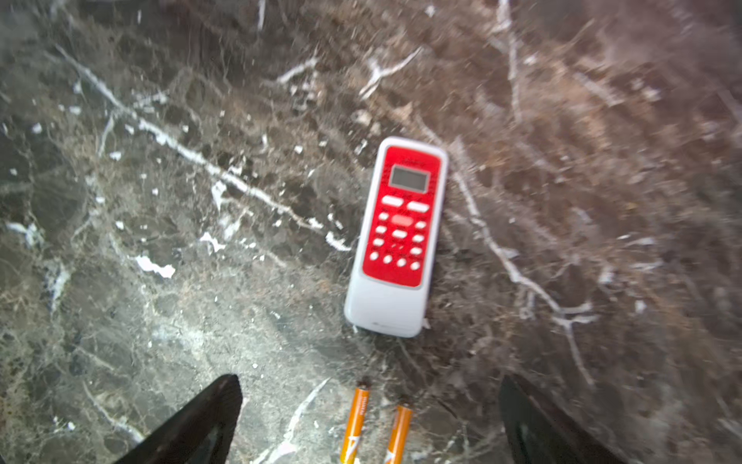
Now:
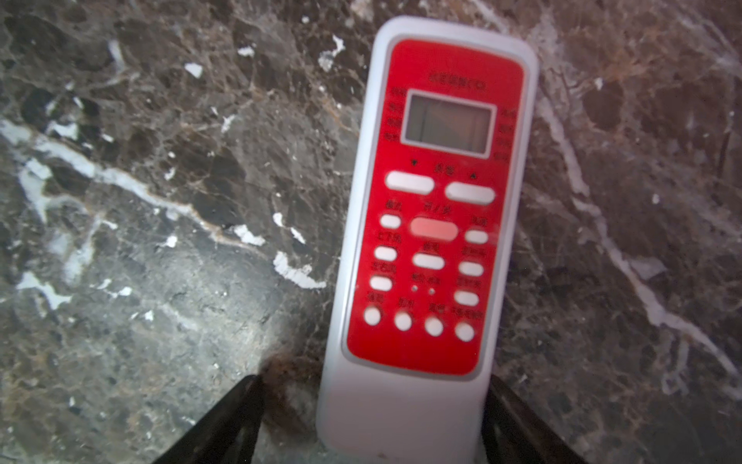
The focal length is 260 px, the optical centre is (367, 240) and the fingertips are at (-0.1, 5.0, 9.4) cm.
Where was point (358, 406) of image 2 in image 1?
[364, 299]
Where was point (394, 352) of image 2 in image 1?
[383, 273]
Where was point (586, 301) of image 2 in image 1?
[480, 267]
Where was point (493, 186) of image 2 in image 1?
[428, 204]
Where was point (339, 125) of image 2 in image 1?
[362, 177]
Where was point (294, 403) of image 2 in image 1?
[329, 308]
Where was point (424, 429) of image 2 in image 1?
[396, 312]
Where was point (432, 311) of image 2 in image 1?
[400, 256]
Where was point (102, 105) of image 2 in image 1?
[255, 161]
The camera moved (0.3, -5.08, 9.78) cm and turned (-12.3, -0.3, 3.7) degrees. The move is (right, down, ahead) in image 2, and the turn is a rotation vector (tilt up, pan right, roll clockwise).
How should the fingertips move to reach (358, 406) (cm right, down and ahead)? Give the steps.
In image 1: (364, 299)
Lens distortion: small
Without the rotation = (364, 299) rotated by (12.3, 0.3, -3.7) degrees = (367, 242)
Parallax in y = 242 − 406 = -164 px
Pixels from centre = 242 − 240 = 2 px
Depth = (focal length × move down − pixels from centre × move ahead) ÷ parallax = (260 × (-5.08) − 2 × 9.78) ÷ (-164) = (-1320.8 − 19.56) ÷ (-164) = -1340.36 ÷ (-164) = 8.2 cm
Right of the camera ≈ -0.3 cm
Down from the camera ≈ 4.9 cm
From the fingertips = (right, down, depth) − fingertips = (-0.3, 4.9, 8.2) − (-0.1, 5.0, 9.4) = (-0.2, -0.1, -1.2) cm
If I closed now, would that point be between the fingertips? yes
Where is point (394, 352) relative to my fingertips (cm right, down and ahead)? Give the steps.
In image 1: (383, 273)
Lens distortion: small
Without the rotation = (383, 273) rotated by (12.3, 0.3, -3.7) degrees = (385, 216)
Parallax in y = 216 − 352 = -136 px
Pixels from centre = 216 − 240 = -24 px
Depth = (focal length × move down − pixels from centre × move ahead) ÷ parallax = (260 × (-5.08) − (-24) × 9.78) ÷ (-136) = (-1320.8 − (-234.72)) ÷ (-136) = -1086.08 ÷ (-136) = 8.0 cm
Right of the camera ≈ 0.8 cm
Down from the camera ≈ 3.2 cm
From the fingertips = (right, down, depth) − fingertips = (0.8, 3.2, 8.0) − (-0.1, 5.0, 9.4) = (0.9, -1.8, -1.4) cm
If I closed now, would that point be between the fingertips? no
